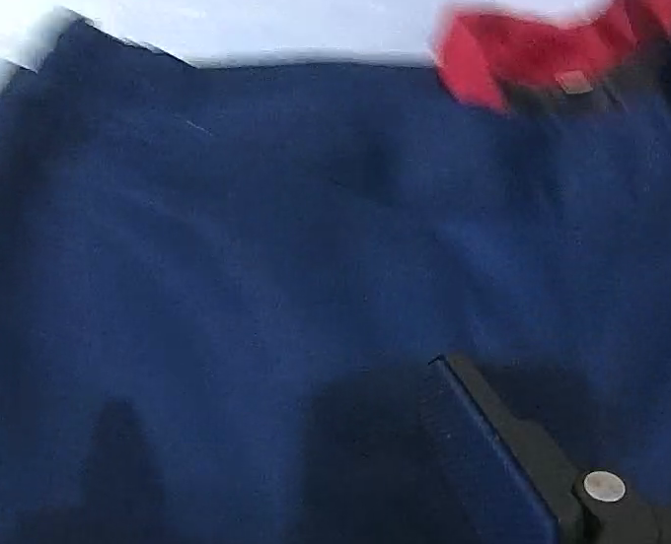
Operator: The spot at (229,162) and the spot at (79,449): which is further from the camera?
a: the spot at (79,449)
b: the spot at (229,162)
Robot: b
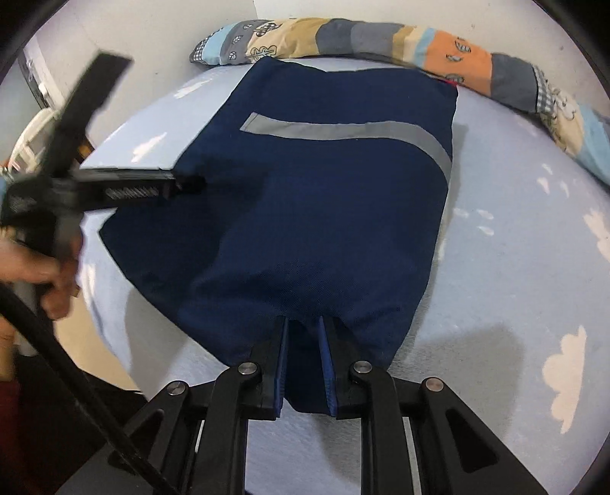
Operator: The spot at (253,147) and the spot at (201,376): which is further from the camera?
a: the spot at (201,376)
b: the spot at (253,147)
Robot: b
